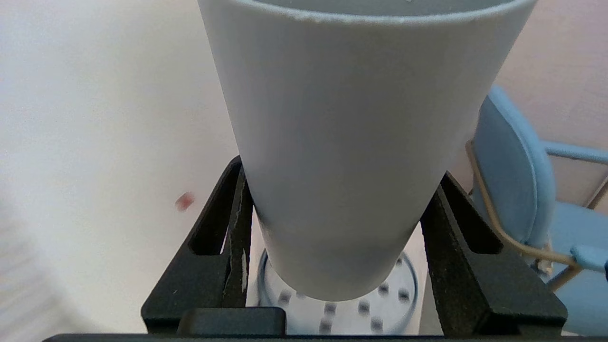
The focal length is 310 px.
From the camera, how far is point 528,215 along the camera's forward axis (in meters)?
0.598

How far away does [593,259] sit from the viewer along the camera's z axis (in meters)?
0.543

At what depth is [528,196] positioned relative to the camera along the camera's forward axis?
59.8 cm

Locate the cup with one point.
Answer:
(351, 143)

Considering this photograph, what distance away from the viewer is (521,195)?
0.619 metres

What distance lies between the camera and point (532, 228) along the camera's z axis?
594mm

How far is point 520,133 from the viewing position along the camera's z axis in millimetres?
637

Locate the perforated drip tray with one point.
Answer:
(361, 314)

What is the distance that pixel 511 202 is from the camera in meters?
0.658
